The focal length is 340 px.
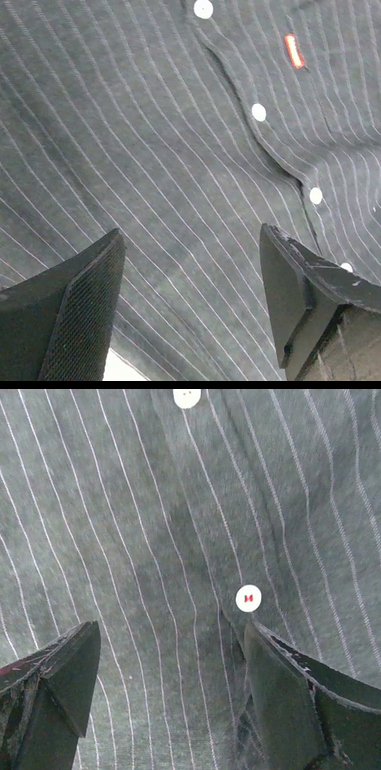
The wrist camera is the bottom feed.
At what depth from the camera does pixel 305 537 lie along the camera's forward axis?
15.7 centimetres

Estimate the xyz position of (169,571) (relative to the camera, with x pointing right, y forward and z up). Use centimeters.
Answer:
(-1.0, 16.5, 0.4)

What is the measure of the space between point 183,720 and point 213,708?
18 mm

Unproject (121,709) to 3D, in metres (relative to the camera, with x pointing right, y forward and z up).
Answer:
(-0.037, 0.180, -0.069)

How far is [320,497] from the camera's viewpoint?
6.01 inches

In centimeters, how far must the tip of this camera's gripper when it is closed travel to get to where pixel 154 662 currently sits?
3.4

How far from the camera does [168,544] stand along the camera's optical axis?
0.162 meters

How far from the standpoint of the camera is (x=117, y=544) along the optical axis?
0.536ft

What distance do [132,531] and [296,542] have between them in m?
0.076

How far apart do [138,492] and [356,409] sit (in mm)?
99

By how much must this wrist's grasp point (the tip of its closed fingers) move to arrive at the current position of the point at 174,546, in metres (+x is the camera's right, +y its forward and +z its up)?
(0.001, 0.013, 0.037)

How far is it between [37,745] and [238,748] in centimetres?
12.1

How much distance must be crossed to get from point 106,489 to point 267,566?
83 millimetres

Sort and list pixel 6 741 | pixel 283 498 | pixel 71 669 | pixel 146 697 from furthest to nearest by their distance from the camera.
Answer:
pixel 146 697, pixel 283 498, pixel 71 669, pixel 6 741

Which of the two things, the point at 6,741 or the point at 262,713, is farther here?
the point at 262,713

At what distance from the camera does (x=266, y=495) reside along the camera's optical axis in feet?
0.499

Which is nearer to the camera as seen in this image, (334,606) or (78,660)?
(78,660)

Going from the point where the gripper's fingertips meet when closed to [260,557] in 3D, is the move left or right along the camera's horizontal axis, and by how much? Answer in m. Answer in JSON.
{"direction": "right", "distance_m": 0.041}

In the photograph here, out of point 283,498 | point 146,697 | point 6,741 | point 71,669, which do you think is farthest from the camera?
point 146,697

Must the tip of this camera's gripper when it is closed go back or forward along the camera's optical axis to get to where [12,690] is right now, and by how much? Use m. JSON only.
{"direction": "back", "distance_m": 0.074}

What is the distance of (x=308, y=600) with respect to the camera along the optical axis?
6.33 inches

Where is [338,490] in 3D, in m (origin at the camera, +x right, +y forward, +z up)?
(0.065, 0.152, 0.039)

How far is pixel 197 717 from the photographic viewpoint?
6.97 inches

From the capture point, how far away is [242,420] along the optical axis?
14.7 centimetres

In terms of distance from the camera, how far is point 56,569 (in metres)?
0.169

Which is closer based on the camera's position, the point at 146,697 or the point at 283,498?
the point at 283,498

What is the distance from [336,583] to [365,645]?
0.032m
